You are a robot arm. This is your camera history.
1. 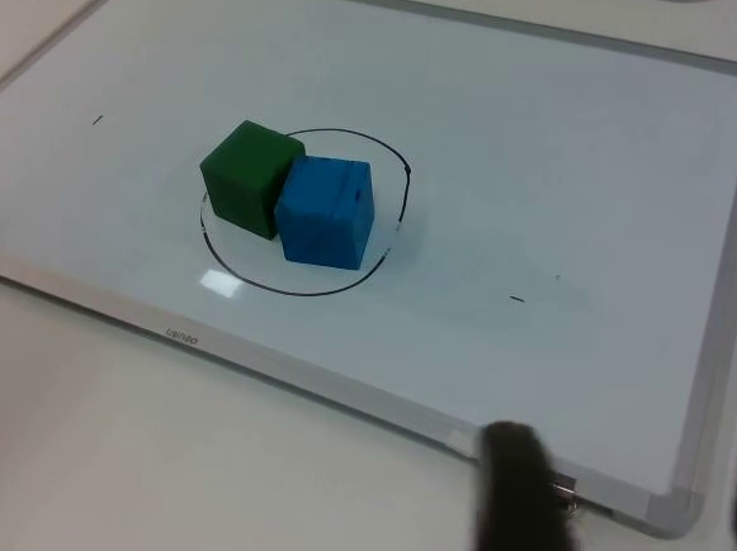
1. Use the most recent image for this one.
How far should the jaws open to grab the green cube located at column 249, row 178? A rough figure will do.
2 inches
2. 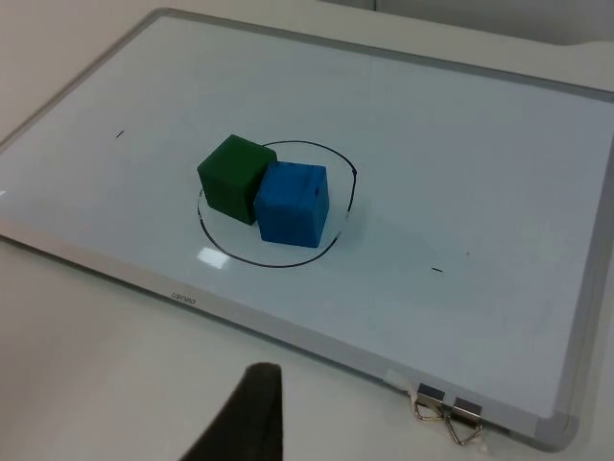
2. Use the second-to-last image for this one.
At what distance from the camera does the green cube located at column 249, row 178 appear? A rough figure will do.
19 inches
